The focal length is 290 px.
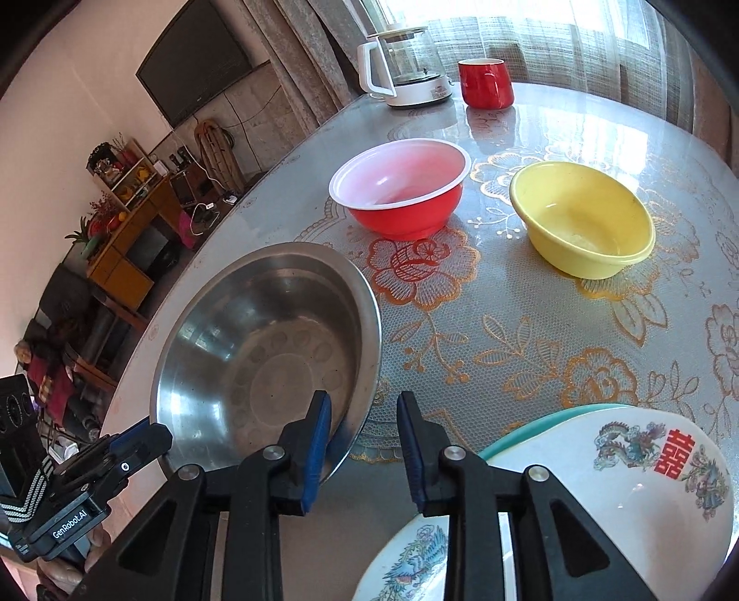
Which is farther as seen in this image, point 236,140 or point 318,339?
point 236,140

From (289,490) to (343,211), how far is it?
276 millimetres

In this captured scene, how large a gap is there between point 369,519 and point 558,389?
0.131 m

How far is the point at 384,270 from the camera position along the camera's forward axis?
0.222 m

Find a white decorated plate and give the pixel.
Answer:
[647,467]

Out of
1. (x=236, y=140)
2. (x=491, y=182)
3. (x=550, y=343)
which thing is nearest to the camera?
(x=550, y=343)

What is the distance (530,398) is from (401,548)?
10.6 cm

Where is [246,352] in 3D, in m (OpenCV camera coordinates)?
(-0.090, 0.023, 0.206)

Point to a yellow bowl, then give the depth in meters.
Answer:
[584,217], 0.175 meters

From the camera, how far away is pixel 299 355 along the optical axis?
0.639 ft

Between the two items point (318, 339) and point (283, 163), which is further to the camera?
point (283, 163)

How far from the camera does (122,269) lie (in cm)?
179.8

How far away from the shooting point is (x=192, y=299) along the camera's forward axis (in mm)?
193

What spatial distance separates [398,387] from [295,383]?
0.070m

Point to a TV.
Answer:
[194,60]

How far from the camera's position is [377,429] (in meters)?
0.160

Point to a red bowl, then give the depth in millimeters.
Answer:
(402, 189), 251 millimeters

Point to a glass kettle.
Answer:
[407, 64]

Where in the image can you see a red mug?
(485, 83)

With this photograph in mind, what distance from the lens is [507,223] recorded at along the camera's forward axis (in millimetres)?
206

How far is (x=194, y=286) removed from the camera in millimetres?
327

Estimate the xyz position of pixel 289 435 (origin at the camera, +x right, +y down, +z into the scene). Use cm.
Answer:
(-2.6, 3.9, 9.1)

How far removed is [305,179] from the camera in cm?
37.1
